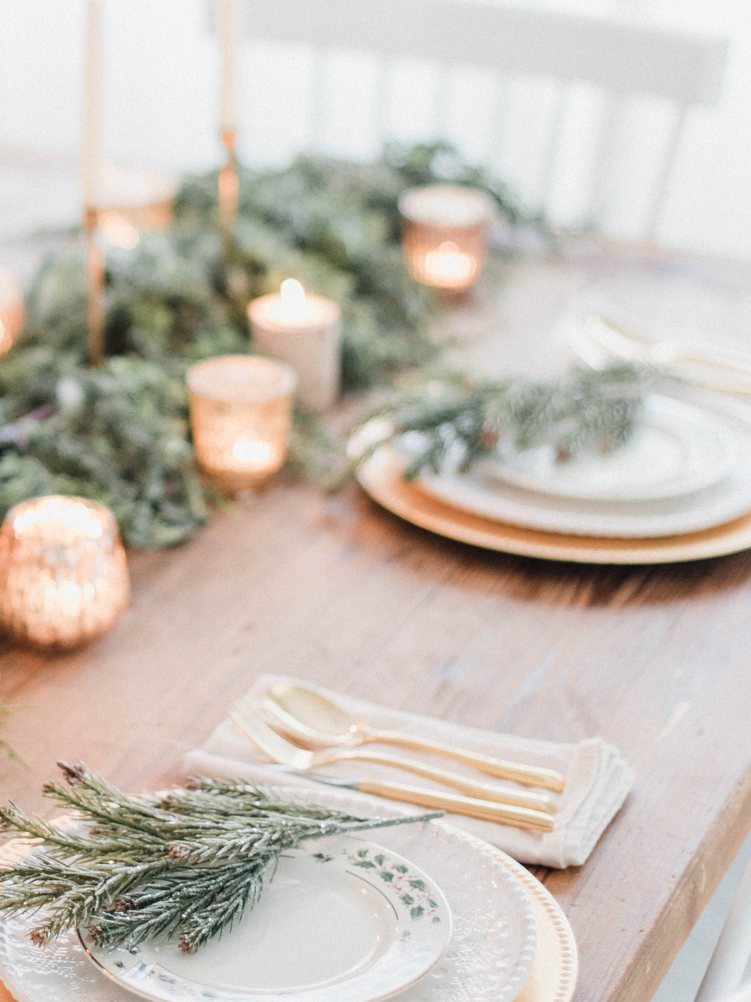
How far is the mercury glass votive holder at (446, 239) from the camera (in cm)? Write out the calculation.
Edge pixels: (448, 184), (448, 295)
Physical span: about 10.6 cm
Span in the image = 295 - 184 = 111 px
Focal length: about 1860 px
Depth = focal length * physical span / span in the image = 1860 * 10.6 / 111 = 177.6 cm
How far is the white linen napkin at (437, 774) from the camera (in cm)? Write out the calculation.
Edge pixels: (213, 734), (616, 814)
Physical span: about 22.8 cm
Span in the image = sqrt((616 - 213)^2 + (814 - 734)^2) = 411 px
Depth = focal length * physical span / span in the image = 1860 * 22.8 / 411 = 103.2 cm
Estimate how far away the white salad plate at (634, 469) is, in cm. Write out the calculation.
Edge pixels: (492, 479), (707, 413)
Physical span: about 16.9 cm
Span in the image = sqrt((707 - 492)^2 + (479 - 413)^2) = 225 px
Depth = focal length * physical span / span in the image = 1860 * 16.9 / 225 = 139.7 cm
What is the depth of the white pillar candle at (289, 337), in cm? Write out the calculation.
Edge pixels: (299, 282), (300, 404)
Physical span: about 10.1 cm
Span in the image = sqrt((300 - 299)^2 + (404 - 282)^2) = 122 px
Depth = focal length * physical span / span in the image = 1860 * 10.1 / 122 = 154.0 cm
